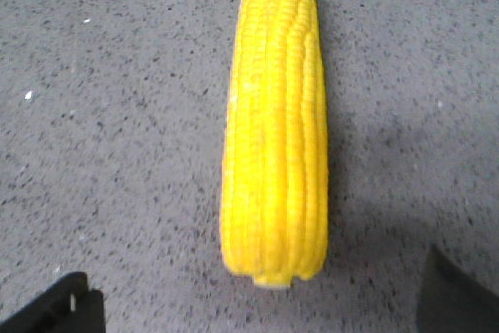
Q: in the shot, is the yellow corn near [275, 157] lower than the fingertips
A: No.
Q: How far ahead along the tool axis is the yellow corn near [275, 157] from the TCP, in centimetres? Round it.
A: The yellow corn near [275, 157] is 11 centimetres ahead.
